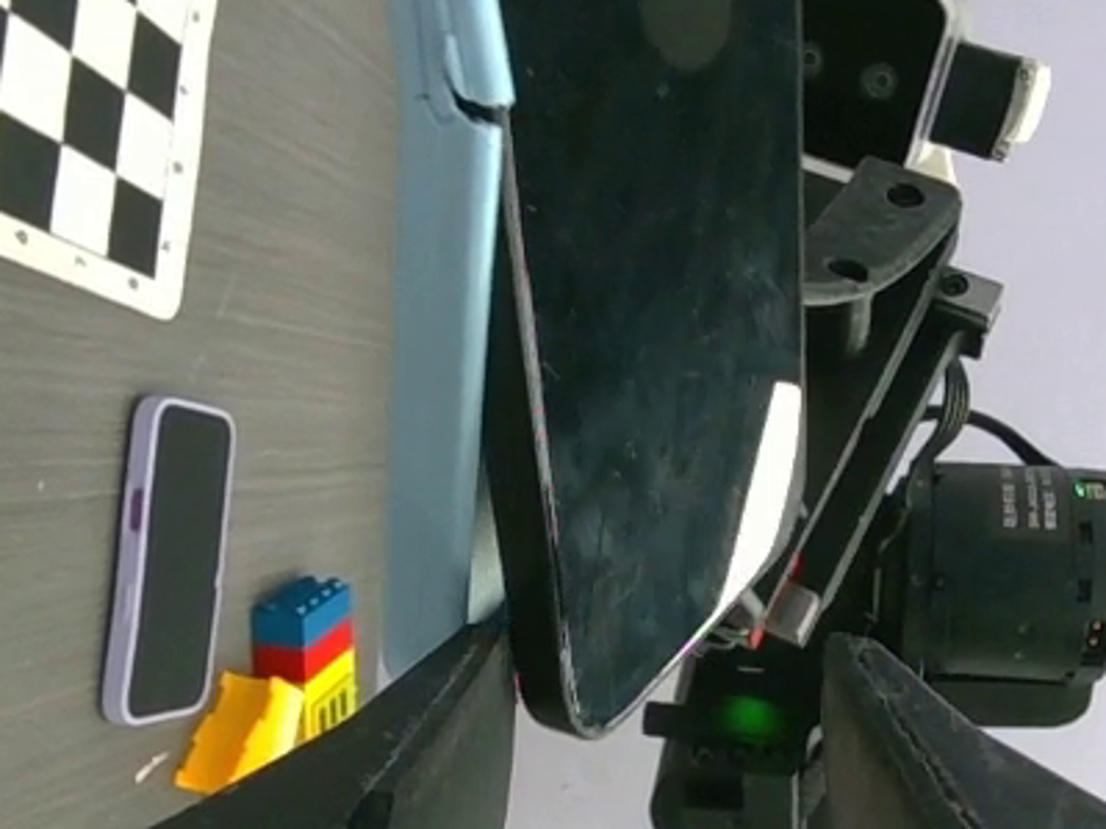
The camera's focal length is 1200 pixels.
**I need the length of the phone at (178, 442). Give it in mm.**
152 millimetres

